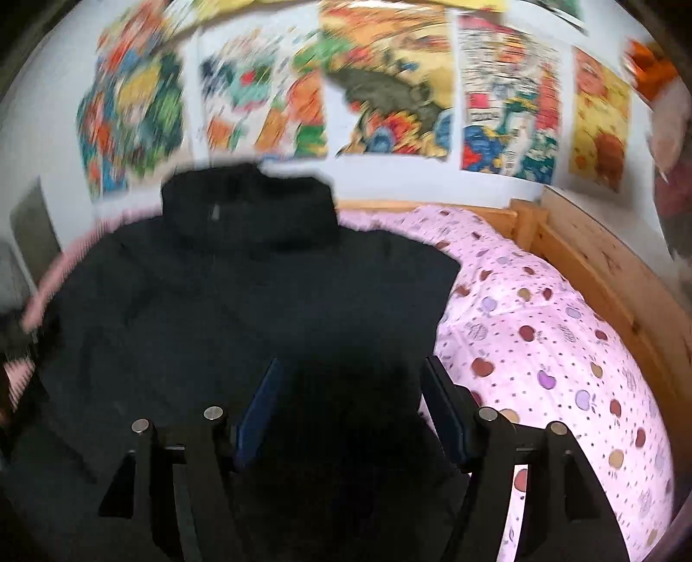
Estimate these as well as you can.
Measured from the camera, the jacket at (x=242, y=303) is 26 centimeters away.
In terms of distance to the camera, between point (x=431, y=276) and point (x=165, y=185) the larger belongs to point (x=165, y=185).
The depth at point (x=494, y=167) is 47 centimeters.
Behind point (x=347, y=365), at a greater camera distance, sits point (x=538, y=261), by 9 centimeters.
